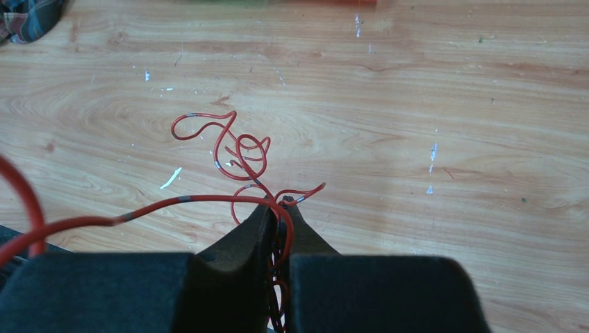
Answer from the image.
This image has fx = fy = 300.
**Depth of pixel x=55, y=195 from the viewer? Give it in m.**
About 0.379 m

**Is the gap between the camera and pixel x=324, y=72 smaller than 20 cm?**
No

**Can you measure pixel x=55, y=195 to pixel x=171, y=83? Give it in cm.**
About 21.2 cm

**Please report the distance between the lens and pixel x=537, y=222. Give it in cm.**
About 21.6 cm

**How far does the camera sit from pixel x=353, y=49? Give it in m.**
About 0.285 m

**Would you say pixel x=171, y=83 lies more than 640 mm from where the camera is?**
No

